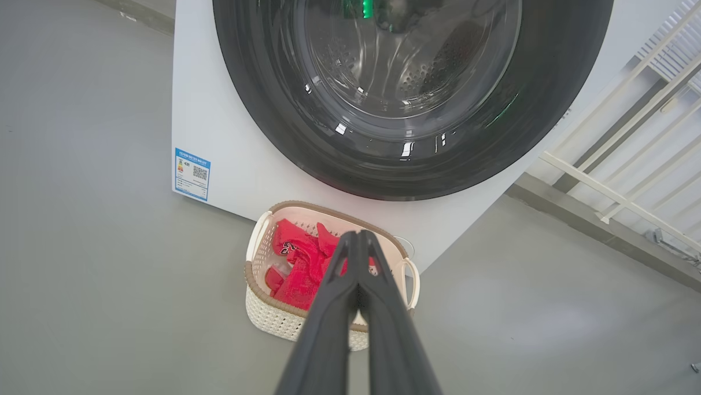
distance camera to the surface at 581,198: 150.2 centimetres
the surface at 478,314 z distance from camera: 72.0 centimetres
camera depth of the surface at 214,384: 40.9 centimetres
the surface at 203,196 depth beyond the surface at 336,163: 13.1 centimetres
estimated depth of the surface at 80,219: 50.4 centimetres
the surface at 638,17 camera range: 32.5 centimetres
